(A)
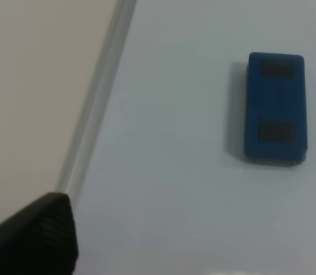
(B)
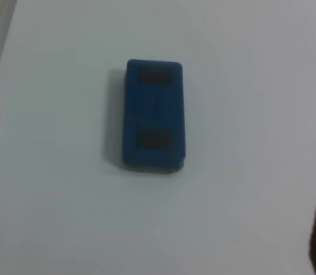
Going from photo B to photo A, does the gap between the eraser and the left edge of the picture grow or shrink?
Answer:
grow
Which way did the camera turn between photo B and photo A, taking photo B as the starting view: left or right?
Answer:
left
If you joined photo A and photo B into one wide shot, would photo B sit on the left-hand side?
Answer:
no
